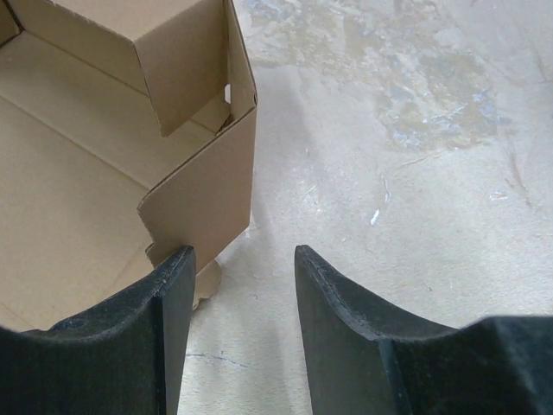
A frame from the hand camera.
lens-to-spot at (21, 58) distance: 24.1 cm.
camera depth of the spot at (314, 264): 11.8 cm.
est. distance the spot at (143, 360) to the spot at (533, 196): 23.0 cm.
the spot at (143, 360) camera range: 7.4 cm.
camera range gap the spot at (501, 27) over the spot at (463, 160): 4.7 cm.
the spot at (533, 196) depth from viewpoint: 22.2 cm.
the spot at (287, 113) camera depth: 23.4 cm.
